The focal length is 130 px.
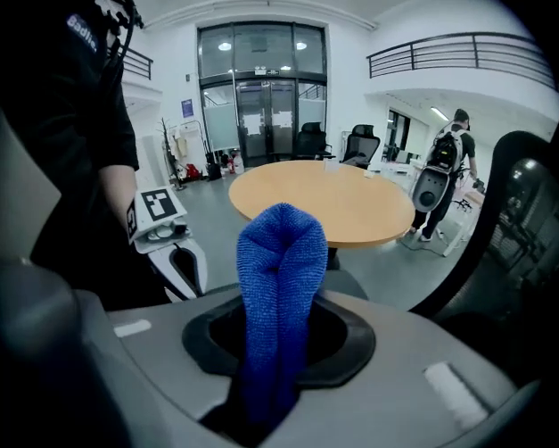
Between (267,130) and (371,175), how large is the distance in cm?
361.6

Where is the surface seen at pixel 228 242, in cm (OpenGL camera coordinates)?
(-56.3, -20.5, -143.4)

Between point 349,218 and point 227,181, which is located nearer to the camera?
point 349,218

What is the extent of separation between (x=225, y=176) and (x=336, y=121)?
357.1 cm

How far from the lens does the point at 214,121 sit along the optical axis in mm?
2918

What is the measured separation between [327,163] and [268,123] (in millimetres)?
3453

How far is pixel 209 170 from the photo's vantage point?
3.02 m

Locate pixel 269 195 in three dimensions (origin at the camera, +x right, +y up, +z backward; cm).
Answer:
(-4.2, 12.0, -56.1)

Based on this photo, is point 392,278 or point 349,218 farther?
point 392,278

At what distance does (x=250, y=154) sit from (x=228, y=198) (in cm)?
212.4

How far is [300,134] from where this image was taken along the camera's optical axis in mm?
1832

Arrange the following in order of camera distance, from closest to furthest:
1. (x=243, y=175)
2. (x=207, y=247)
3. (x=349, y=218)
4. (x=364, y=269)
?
(x=349, y=218), (x=243, y=175), (x=364, y=269), (x=207, y=247)

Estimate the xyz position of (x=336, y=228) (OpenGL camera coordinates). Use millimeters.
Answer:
(171, -13, -383)

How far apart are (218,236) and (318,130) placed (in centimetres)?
196.4

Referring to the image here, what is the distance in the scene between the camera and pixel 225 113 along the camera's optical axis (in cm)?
285.6

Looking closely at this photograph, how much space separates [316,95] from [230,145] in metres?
2.97

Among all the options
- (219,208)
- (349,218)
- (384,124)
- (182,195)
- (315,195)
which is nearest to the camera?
(349,218)

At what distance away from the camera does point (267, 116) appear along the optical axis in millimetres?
3098

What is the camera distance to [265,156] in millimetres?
3789

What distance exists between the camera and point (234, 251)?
4.364 feet

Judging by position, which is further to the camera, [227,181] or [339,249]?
[227,181]

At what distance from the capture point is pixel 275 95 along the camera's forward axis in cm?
277.2

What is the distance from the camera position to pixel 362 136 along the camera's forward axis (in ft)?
4.65
